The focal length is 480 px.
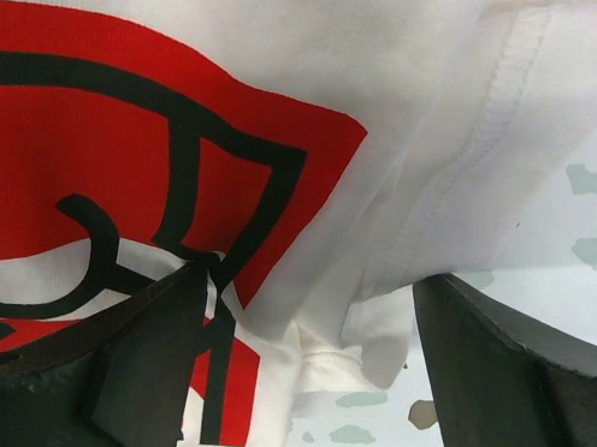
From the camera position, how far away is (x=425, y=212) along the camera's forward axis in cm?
12.9

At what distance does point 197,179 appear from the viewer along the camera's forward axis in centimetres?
12.1

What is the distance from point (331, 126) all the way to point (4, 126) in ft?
0.242

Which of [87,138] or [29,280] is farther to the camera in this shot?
[29,280]

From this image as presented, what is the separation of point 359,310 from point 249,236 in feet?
0.149

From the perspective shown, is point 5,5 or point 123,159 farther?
point 123,159

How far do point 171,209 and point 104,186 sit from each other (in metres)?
0.018

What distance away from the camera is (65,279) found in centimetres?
13.5

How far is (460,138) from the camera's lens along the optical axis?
0.116m

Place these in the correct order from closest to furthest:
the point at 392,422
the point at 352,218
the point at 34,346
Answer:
the point at 34,346
the point at 352,218
the point at 392,422

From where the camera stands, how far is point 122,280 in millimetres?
139

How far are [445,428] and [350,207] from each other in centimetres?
6.0

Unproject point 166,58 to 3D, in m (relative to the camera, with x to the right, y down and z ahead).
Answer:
(-0.028, -0.035, 0.101)

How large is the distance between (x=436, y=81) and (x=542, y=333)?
0.189 feet

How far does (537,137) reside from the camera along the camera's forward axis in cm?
11.5

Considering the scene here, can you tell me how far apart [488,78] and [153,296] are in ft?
0.303

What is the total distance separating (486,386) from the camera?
0.284 ft

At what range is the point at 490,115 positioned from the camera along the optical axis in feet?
0.363

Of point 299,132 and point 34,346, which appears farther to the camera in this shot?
point 299,132

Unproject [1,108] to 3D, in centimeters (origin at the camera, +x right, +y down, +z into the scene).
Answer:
(-6.4, -2.5, 10.3)

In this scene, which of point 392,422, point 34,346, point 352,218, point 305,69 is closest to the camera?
point 34,346

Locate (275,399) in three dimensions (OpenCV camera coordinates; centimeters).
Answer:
(-0.8, 6.3, 17.1)

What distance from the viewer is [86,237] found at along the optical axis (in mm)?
129
